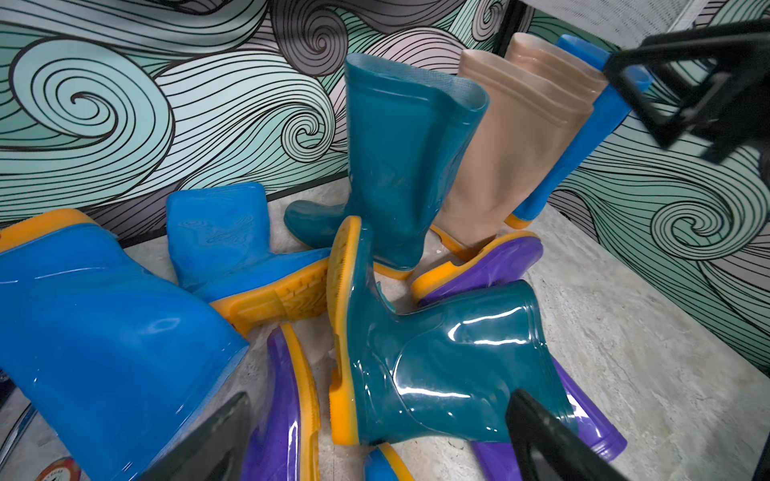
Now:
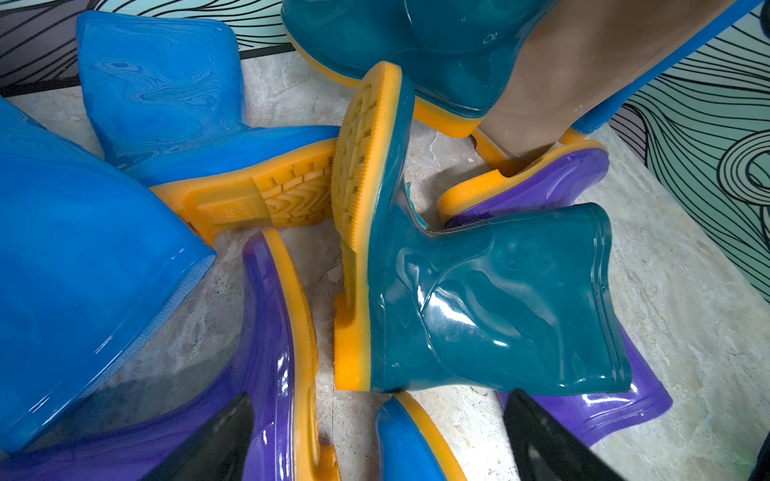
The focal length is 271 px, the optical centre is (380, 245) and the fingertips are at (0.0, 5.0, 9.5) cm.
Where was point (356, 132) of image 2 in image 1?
[336, 259]
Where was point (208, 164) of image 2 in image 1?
[246, 283]
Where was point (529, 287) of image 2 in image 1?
[478, 350]
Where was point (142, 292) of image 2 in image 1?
[204, 374]
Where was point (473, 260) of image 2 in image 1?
[430, 333]
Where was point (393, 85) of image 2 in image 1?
[355, 231]
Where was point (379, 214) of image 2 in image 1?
[351, 309]
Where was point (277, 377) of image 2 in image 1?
[289, 432]
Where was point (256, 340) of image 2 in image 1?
[275, 408]
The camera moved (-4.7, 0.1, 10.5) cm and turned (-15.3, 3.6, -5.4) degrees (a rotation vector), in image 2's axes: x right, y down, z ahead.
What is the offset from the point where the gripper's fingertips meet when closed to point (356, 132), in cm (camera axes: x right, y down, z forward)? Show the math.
Match in image 1: (336, 259)
Lens distortion: small, but non-square pixels can throw off triangulation
Depth by eye ≈ 18.3 cm
Right of the camera ≈ -1.6 cm
Down from the camera ≈ -7.2 cm
From the fingertips = (right, down, depth) − fingertips = (-1.6, -7.2, 18.3) − (0.0, 5.0, 9.5) = (-1.6, -12.2, 8.8) cm
If I closed now, would that point be between the fingertips? no
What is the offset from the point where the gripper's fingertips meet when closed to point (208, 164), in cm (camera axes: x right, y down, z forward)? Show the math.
Match in image 1: (246, 283)
Lens distortion: small, but non-square pixels can throw off triangulation
Depth by eye ≈ 22.1 cm
Right of the camera ≈ -14.0 cm
Down from the camera ≈ -6.2 cm
From the fingertips = (right, down, depth) − fingertips = (-14.0, -6.2, 22.1) − (0.0, 5.0, 9.5) = (-14.0, -11.2, 12.6) cm
If I closed now, would that point be between the fingertips? no
